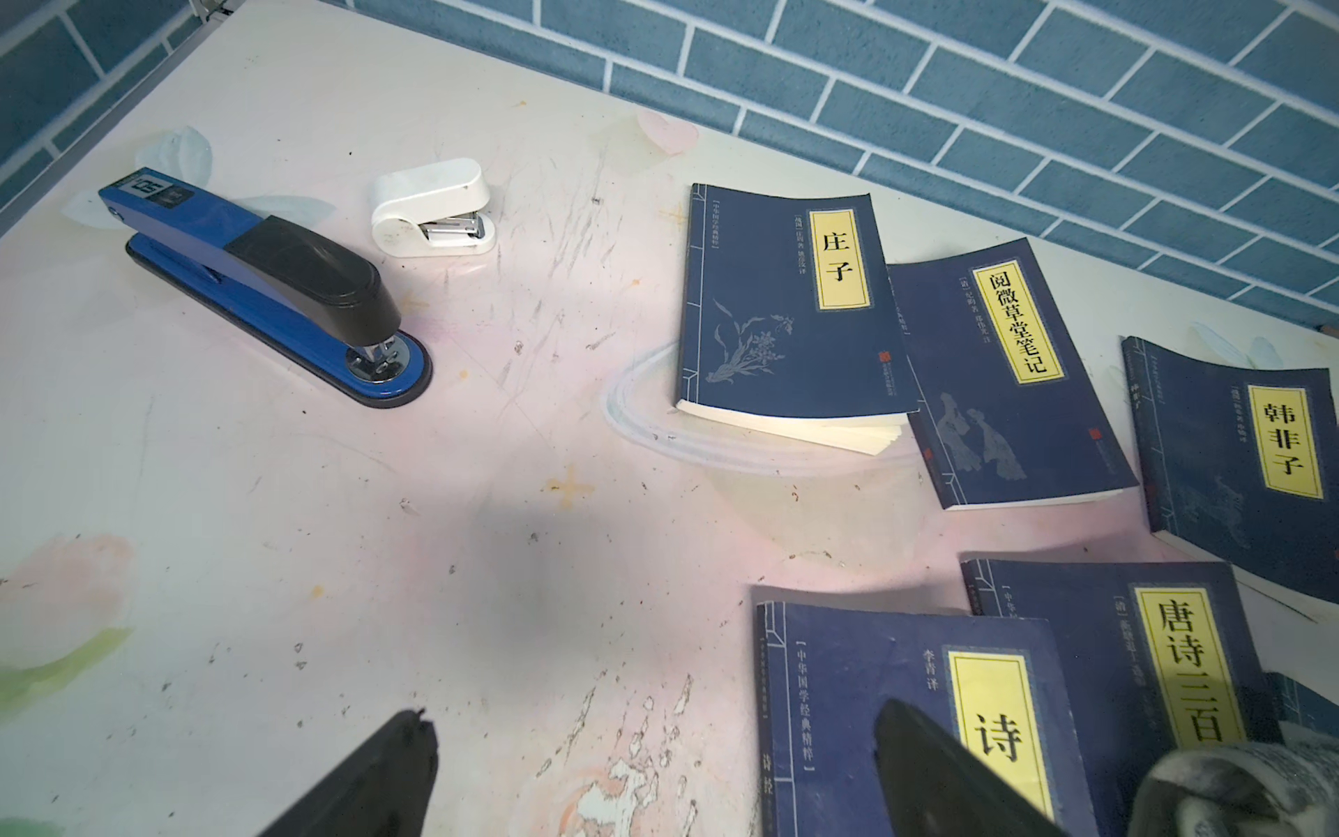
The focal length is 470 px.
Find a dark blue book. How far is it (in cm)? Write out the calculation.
Location: (1011, 428)
Edge pixels: (946, 258), (1043, 503)
Size in the image = sqrt((1043 - 946)^2 + (503 - 258)^2) = 264 px
Actual size ≈ 17.8 cm
Distance = focal length * actual size / size in the image = 470 * 17.8 / 264 = 31.7 cm
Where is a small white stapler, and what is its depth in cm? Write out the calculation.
Location: (429, 201)
Edge pixels: (371, 222), (487, 202)
Size in the image = sqrt((487 - 371)^2 + (222 - 202)^2) = 118 px
Actual size ≈ 6.0 cm
Distance = focal length * actual size / size in the image = 470 * 6.0 / 118 = 23.9 cm
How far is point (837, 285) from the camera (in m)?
0.302
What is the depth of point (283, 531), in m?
0.199
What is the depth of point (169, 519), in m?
0.192
